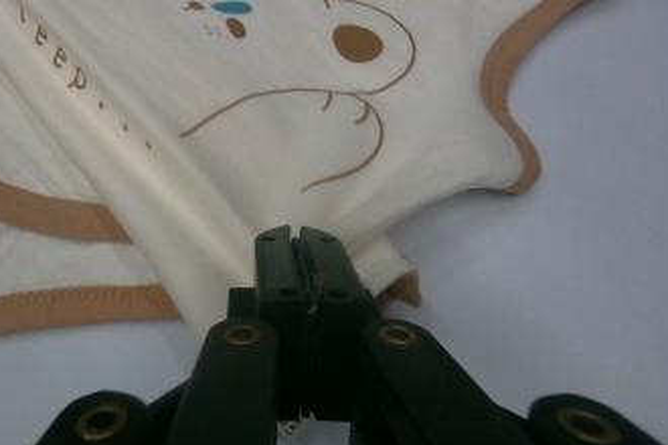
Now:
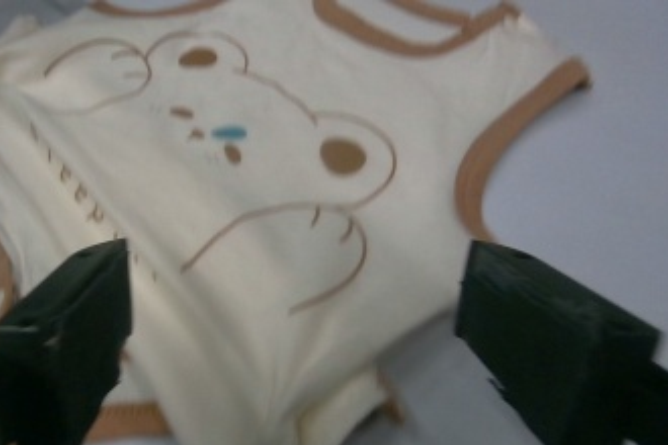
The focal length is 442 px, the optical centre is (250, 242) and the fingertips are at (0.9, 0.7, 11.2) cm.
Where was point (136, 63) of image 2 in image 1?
out of view
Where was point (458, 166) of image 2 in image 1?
[484, 57]
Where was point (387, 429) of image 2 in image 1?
[399, 312]
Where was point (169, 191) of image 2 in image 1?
[163, 60]
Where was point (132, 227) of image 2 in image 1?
[121, 94]
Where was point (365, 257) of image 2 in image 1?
[382, 141]
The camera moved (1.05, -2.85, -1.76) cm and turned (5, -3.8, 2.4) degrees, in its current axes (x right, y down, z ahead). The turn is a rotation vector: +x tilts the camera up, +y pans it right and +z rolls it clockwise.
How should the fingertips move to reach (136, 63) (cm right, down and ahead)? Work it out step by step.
Match in image 1: out of view, so can't triangulate
Estimated depth ≈ 25.2 cm
Right of the camera = (x - centre x) × depth / focal length = (136 - 250) × 25.2 / 442 = -6.5 cm
Down from the camera = (y - centre y) × depth / focal length = (63 - 242) × 25.2 / 442 = -10.2 cm
Offset = (right, down, depth) - fingertips = (-6.5, -10.2, 25.2) - (0.9, 0.7, 11.2) = (-7.4, -10.9, 14.0) cm
Would the fingertips close on that exact spot? no
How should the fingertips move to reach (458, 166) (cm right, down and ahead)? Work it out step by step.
Match in image 1: (484, 57)
Lens distortion: small
Corrected for the turn = (484, 57) rotated by (-5, 3.8, -2.4) degrees = (507, 85)
Disparity in y = 85 - 166 = -81 px
Pixels from centre = 85 - 242 = -157 px
Depth = (focal length × move down - pixels from centre × move ahead) / disparity = (442 × (-2.85) - (-157) × (-1.76)) / (-81) = (-1259.7 - 276.32) / (-81) = -1536.02 / (-81) = 19.0 cm
Right of the camera = (x - centre x) × depth / focal length = (458 - 250) × 19.0 / 442 = 8.9 cm
Down from the camera = (y - centre y) × depth / focal length = (166 - 242) × 19.0 / 442 = -3.3 cm
Offset = (right, down, depth) - fingertips = (8.9, -3.3, 19.0) - (0.9, 0.7, 11.2) = (8.0, -4.0, 7.8) cm
Would the fingertips close on that exact spot? no
